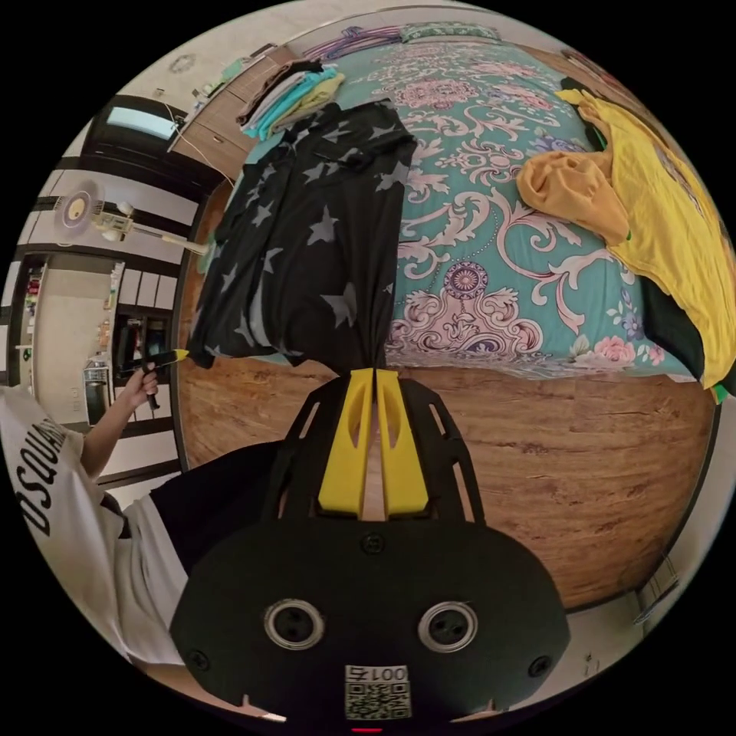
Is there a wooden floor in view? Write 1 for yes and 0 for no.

1

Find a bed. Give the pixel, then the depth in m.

(491, 254), 0.223 metres

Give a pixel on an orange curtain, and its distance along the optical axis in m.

not in this picture

